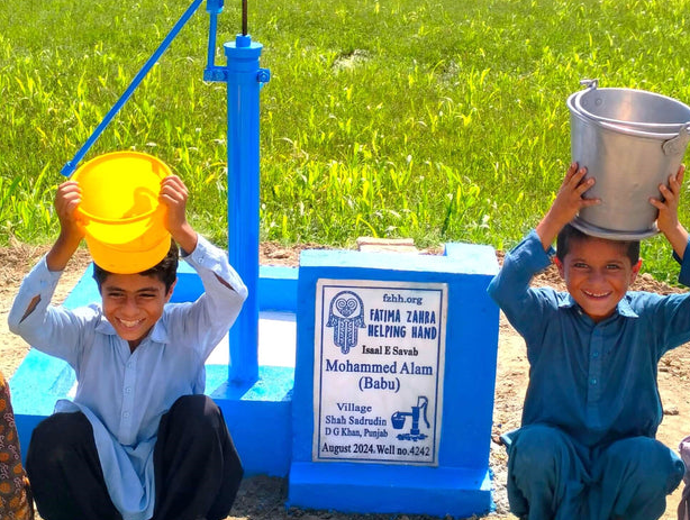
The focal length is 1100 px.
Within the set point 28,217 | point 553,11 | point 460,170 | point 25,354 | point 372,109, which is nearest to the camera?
point 25,354

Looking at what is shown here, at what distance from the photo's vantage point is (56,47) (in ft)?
30.9

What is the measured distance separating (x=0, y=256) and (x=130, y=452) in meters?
2.28

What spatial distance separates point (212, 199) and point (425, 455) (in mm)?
2812

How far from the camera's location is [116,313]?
2877 mm

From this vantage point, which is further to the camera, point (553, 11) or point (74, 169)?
point (553, 11)

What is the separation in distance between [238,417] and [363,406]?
1.30ft

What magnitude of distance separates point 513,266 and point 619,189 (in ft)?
1.10

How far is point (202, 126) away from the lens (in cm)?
730

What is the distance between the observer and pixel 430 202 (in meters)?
5.77

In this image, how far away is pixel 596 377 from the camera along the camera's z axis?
2.97 m

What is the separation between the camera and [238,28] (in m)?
10.9

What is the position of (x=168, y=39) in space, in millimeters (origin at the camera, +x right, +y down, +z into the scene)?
(-523, -649, 3259)

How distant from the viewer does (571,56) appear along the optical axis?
975 centimetres

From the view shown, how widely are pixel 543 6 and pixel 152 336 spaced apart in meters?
10.8

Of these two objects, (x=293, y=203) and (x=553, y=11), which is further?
(x=553, y=11)

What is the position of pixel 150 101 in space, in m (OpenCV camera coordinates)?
(-1.39, -1.13, 7.84)

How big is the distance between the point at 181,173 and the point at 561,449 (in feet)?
12.4

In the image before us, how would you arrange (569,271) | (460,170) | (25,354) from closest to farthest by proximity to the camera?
1. (569,271)
2. (25,354)
3. (460,170)

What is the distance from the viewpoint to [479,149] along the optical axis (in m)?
6.96

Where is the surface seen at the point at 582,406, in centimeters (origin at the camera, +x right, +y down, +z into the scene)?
(64, 40, 302)

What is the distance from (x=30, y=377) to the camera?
3.38 metres
